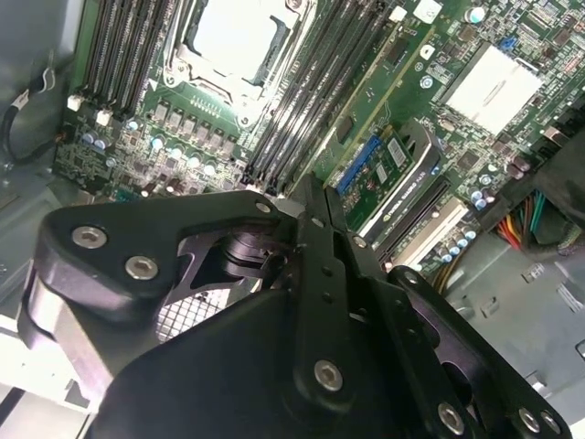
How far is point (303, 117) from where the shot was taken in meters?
0.251

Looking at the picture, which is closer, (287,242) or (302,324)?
(302,324)

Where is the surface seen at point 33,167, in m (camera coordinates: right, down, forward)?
(-0.177, -0.034, 0.246)

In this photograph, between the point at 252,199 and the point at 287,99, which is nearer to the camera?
the point at 252,199

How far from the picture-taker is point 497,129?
237 millimetres

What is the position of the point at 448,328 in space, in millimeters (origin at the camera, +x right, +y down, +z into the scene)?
(46, 33, 106)

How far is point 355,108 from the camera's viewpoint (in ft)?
0.809

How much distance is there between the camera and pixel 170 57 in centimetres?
23.3

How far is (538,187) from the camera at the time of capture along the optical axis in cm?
23.3

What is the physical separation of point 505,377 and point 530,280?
17.7 centimetres

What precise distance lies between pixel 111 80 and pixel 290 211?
0.187 meters

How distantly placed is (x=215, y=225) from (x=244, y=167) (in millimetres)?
182

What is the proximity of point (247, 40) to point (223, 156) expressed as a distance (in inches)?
3.31

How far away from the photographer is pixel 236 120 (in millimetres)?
256

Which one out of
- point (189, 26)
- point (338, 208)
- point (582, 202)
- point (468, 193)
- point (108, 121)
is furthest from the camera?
point (468, 193)

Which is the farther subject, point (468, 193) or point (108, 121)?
point (468, 193)

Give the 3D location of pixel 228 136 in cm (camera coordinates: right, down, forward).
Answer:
(-4.6, -5.8, 26.2)

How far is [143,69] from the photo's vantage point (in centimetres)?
23.9

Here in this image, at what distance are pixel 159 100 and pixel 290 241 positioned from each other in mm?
183

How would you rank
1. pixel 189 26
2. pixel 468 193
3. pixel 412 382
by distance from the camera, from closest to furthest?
pixel 412 382
pixel 189 26
pixel 468 193

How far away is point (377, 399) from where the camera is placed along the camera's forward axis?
73mm

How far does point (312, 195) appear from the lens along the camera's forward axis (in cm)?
14.8

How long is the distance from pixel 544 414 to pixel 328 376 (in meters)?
0.062
